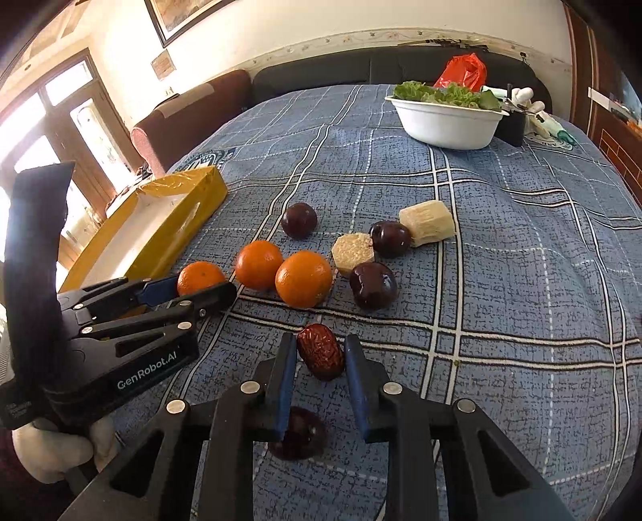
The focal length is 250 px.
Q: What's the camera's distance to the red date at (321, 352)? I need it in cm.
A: 11.9 centimetres.
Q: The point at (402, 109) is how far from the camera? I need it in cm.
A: 21.2 centimetres.
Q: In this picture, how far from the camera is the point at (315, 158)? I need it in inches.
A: 11.0 inches.
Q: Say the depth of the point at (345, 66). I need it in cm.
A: 102.4 centimetres.
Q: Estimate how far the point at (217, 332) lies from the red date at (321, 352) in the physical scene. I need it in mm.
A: 88 millimetres.
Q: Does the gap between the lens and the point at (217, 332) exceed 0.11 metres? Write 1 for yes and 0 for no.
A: 1
